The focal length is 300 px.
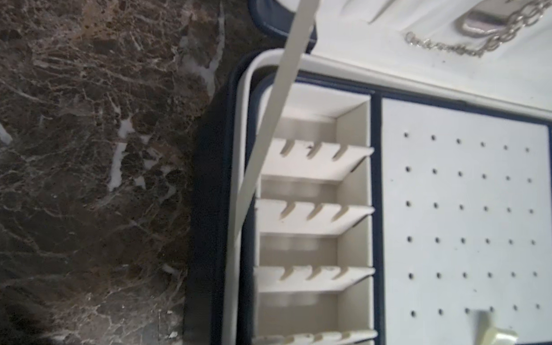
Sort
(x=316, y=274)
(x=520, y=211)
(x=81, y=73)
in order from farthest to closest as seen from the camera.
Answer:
(x=520, y=211) > (x=81, y=73) > (x=316, y=274)

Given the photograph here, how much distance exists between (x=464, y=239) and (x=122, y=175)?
0.17 metres

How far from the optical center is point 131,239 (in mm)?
150

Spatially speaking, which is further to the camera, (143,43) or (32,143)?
(143,43)

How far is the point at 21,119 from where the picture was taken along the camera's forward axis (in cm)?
13.3

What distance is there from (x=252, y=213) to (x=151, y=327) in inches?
3.84

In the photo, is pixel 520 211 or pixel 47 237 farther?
pixel 520 211

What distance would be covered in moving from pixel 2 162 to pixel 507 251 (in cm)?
24.9

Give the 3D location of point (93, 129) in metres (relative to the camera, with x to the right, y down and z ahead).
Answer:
(-0.099, -0.022, 0.148)

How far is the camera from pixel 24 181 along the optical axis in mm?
130

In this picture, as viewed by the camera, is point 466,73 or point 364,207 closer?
point 364,207

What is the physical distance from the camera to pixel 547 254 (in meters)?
0.18

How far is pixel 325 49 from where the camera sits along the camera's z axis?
0.14 m

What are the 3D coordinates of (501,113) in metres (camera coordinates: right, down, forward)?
(0.107, -0.026, 0.176)

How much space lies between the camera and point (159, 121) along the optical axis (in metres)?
0.17

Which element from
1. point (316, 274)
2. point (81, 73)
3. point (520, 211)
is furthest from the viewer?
point (520, 211)

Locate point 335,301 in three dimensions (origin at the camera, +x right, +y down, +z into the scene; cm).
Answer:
(2.5, 5.5, 14.1)

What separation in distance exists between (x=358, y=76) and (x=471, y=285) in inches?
3.99

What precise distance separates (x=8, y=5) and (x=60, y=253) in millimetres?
125

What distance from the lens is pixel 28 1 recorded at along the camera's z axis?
0.14 metres

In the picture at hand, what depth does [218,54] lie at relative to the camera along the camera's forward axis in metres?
0.19

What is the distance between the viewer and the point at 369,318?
13.0 cm

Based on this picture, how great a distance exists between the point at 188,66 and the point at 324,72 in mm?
86
